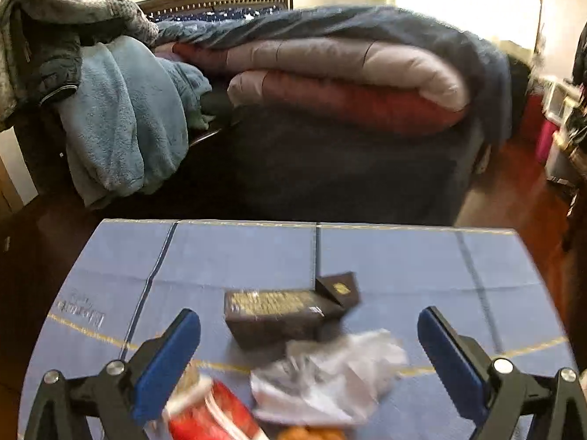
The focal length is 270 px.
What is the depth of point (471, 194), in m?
1.201
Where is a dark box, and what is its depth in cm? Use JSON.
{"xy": [277, 317], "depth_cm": 16.1}
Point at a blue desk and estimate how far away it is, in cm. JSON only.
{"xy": [397, 258], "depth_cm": 26.0}
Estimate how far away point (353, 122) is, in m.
0.463
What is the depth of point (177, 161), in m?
0.528
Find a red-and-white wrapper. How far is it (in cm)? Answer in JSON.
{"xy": [215, 427], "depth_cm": 12.2}
